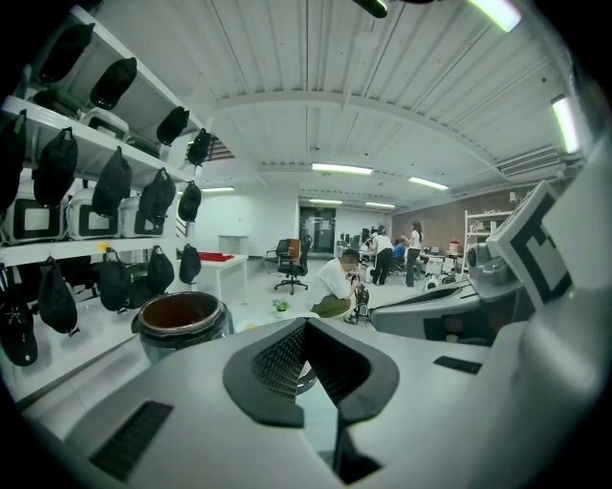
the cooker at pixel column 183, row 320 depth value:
35 cm.
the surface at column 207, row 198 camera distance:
432 cm.
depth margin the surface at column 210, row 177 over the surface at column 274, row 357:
393 cm.
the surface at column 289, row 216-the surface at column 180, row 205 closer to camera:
The surface at column 180, row 205.
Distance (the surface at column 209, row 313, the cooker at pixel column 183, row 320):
11 cm.
